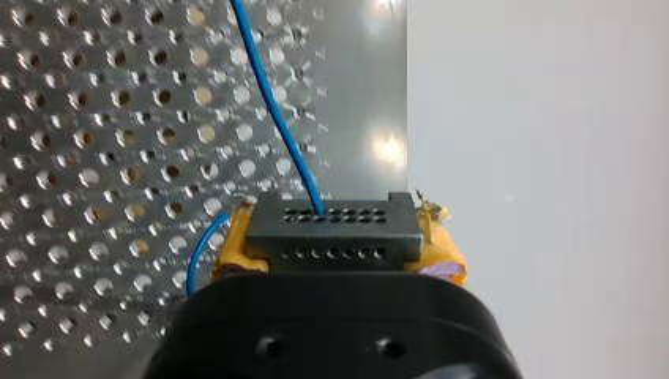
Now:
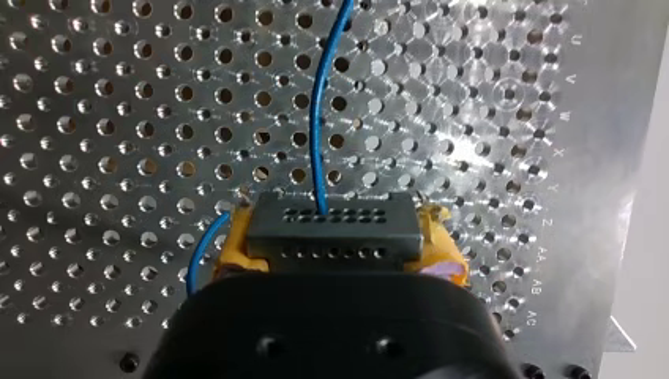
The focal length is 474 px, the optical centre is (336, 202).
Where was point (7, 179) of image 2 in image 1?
out of view
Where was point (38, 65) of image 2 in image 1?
out of view
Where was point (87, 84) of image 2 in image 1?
out of view
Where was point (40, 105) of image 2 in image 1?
out of view
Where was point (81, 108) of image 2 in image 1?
out of view
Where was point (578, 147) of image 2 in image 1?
[347, 121]
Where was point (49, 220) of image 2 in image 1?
out of view
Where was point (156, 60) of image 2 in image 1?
out of view
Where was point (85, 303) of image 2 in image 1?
out of view
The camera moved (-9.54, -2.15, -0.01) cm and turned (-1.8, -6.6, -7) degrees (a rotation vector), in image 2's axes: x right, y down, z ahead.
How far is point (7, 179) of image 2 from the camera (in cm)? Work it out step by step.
Same point in image 1: out of view, so can't triangulate
Estimated depth ≈ 25.2 cm
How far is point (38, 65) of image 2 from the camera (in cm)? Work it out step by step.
Same point in image 1: out of view, so can't triangulate
Estimated depth ≈ 24.0 cm
